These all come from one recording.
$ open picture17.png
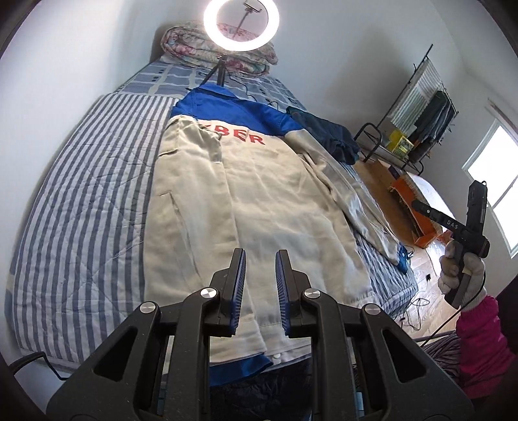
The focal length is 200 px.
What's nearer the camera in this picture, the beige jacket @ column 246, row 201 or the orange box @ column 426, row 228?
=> Looking at the beige jacket @ column 246, row 201 and the orange box @ column 426, row 228, what sits nearer the lens is the beige jacket.
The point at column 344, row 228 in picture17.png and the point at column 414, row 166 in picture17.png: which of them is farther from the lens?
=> Given the point at column 344, row 228 in picture17.png and the point at column 414, row 166 in picture17.png, the farther one from the lens is the point at column 414, row 166 in picture17.png.
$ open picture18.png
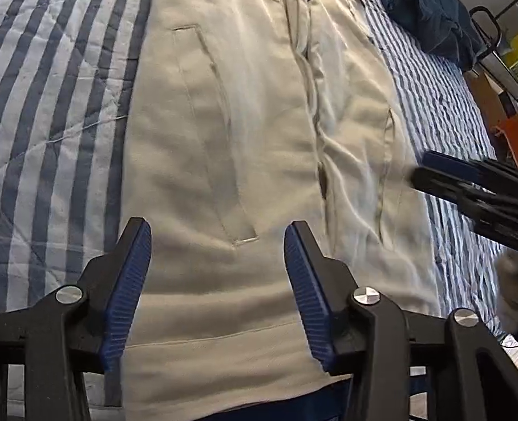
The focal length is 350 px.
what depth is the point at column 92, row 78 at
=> From the viewpoint of this photo, the point at column 92, row 78 is 209 mm away.
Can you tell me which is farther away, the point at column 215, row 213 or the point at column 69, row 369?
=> Of the pair the point at column 215, row 213 and the point at column 69, row 369, the one farther out is the point at column 215, row 213.
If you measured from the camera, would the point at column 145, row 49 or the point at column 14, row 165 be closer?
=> Out of the point at column 145, row 49 and the point at column 14, row 165, closest to the camera is the point at column 14, row 165.
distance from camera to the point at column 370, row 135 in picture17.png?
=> Measured from the camera, the point at column 370, row 135 in picture17.png is 2023 mm away.
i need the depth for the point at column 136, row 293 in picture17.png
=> The point at column 136, row 293 in picture17.png lies at roughly 207 mm from the camera.
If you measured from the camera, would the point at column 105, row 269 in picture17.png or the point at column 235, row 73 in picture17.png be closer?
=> The point at column 105, row 269 in picture17.png and the point at column 235, row 73 in picture17.png differ in depth, and the closer of them is the point at column 105, row 269 in picture17.png.
